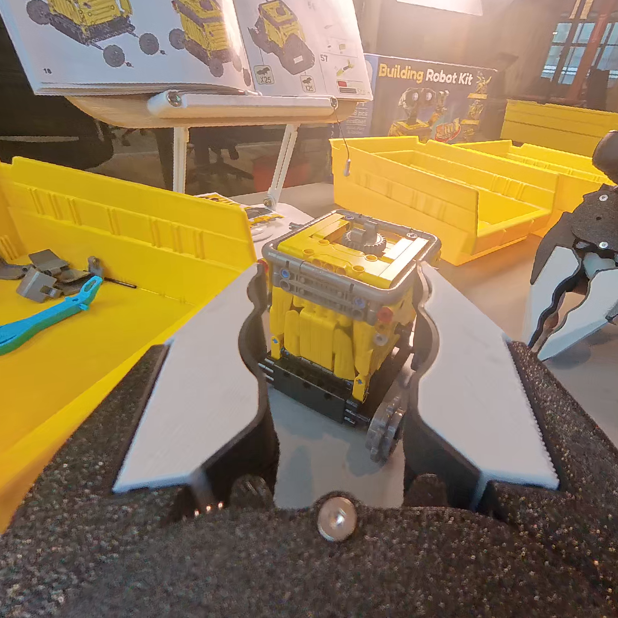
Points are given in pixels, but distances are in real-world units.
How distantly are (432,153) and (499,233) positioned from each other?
284mm

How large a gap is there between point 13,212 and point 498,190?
63.3cm

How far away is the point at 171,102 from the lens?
299mm

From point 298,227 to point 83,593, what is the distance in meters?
0.199

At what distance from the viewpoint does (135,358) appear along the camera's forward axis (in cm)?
21.3

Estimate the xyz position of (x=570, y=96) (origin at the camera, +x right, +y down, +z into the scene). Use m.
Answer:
(3.252, -2.647, 3.804)

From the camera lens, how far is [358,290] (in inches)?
6.79

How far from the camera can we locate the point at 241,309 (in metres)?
0.108

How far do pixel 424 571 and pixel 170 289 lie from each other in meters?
0.335

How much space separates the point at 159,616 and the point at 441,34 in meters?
0.841

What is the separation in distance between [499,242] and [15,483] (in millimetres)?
485

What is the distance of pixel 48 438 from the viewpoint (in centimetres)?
17.2

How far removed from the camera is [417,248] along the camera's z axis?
20.4 centimetres

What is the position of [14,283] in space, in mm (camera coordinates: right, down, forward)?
(-270, -27, 359)

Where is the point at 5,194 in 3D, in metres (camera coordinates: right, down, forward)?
(-0.294, -0.115, 0.377)

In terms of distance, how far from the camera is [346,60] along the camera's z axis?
1.377 feet

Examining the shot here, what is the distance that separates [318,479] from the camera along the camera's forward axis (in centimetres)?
20.6

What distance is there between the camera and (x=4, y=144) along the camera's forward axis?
177.5 cm
